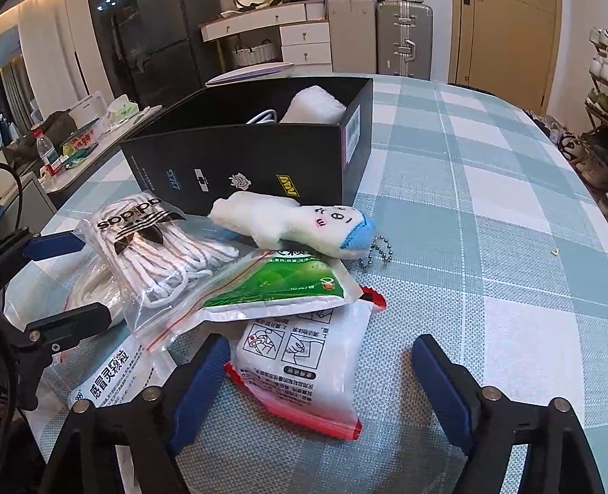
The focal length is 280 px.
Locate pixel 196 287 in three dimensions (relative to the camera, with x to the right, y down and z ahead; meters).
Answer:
(-0.051, 0.018, 0.121)

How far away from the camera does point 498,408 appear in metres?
0.054

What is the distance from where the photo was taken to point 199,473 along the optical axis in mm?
85

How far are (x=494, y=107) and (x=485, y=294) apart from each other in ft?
1.434

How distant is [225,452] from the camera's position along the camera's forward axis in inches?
3.64

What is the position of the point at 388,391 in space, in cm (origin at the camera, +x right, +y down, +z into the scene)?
(3.7, 6.4, 10.5)

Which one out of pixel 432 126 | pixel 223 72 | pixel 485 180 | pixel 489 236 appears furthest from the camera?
pixel 223 72

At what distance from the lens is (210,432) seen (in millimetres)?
99

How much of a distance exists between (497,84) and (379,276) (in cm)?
248.3

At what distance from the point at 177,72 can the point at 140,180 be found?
7.764 feet

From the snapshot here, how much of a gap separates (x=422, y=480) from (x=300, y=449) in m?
0.055

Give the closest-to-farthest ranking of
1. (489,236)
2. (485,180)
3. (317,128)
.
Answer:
(317,128), (489,236), (485,180)

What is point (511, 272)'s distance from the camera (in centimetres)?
13.7

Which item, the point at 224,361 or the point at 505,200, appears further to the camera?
the point at 505,200

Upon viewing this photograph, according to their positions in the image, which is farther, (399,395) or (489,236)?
(489,236)

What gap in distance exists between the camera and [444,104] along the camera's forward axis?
0.352 meters

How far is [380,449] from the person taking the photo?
0.088 m

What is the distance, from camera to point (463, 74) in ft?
5.300

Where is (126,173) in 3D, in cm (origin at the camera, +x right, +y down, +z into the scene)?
(-23.7, -10.1, 30.0)

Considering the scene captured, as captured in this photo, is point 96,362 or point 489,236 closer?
point 96,362

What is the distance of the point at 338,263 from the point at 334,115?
75 mm

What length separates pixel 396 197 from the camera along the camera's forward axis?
19.5 cm

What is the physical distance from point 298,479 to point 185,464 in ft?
0.176
